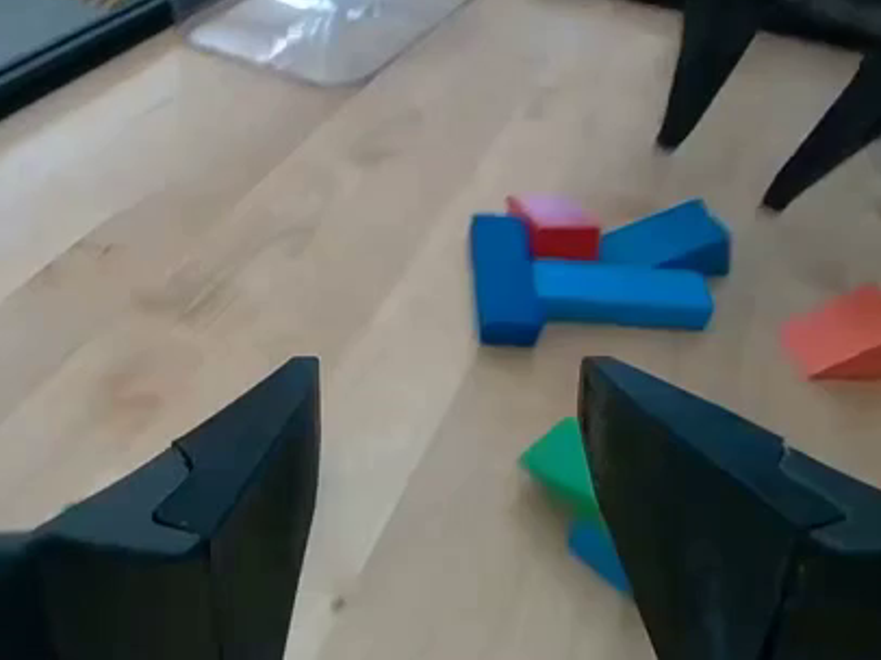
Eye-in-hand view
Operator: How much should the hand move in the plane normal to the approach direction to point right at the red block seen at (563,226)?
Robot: right: 7.2 centimetres, then down: 3.2 centimetres
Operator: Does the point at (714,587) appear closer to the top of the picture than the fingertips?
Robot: no
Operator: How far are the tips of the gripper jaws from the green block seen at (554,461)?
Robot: 13.7 centimetres
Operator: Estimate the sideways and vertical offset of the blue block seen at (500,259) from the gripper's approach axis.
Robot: right: 4.3 centimetres, then down: 4.5 centimetres
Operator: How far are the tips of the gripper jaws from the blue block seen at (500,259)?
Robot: 21.0 centimetres
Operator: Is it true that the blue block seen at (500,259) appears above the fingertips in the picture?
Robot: yes
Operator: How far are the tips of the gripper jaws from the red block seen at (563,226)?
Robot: 22.3 centimetres
